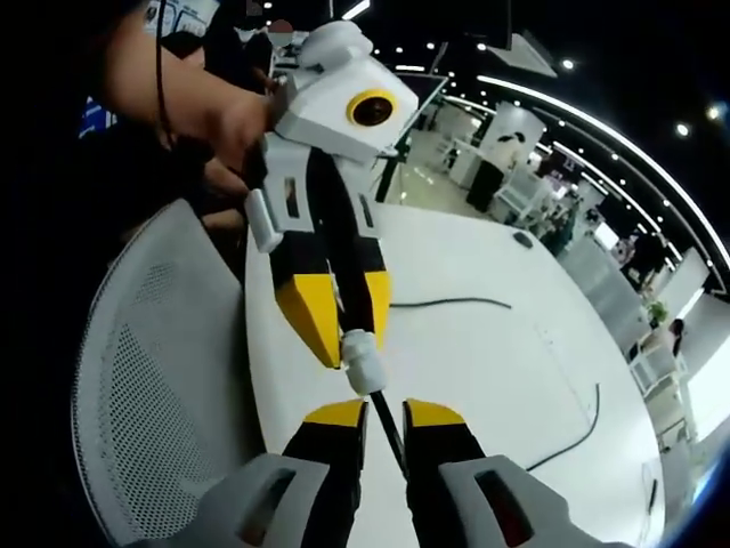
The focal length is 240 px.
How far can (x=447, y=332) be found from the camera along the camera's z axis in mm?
381

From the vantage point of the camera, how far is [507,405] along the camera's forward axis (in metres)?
0.307

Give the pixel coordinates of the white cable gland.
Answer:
[359,363]

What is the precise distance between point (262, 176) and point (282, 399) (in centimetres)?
22.8

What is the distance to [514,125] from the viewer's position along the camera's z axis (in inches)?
152.93

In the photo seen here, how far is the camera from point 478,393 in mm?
313

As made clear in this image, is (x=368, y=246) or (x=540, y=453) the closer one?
(x=368, y=246)

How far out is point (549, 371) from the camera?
0.388m

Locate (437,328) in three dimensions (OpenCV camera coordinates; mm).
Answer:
(101, 73, 382)

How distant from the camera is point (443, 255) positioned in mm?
549

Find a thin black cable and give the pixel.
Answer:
(390, 427)

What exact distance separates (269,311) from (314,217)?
0.760ft

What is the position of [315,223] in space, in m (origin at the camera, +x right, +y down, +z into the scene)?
(-0.030, -0.030, 0.115)

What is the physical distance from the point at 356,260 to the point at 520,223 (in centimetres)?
305.2

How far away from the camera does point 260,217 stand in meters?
0.100

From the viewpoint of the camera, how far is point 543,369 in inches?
15.27

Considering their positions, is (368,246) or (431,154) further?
(431,154)

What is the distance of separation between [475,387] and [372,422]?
0.560 feet
